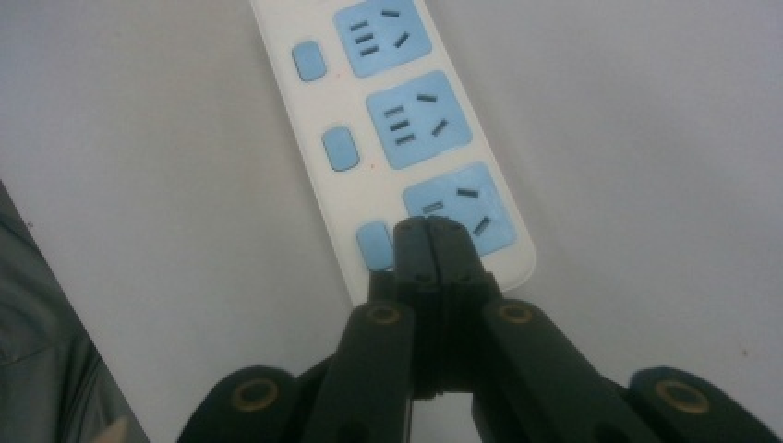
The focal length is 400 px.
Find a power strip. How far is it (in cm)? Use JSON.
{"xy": [401, 163], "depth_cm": 15.6}
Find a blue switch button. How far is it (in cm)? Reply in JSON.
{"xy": [309, 58], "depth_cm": 16.8}
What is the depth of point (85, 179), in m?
0.194
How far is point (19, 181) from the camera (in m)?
0.196
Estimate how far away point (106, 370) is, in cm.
18.2
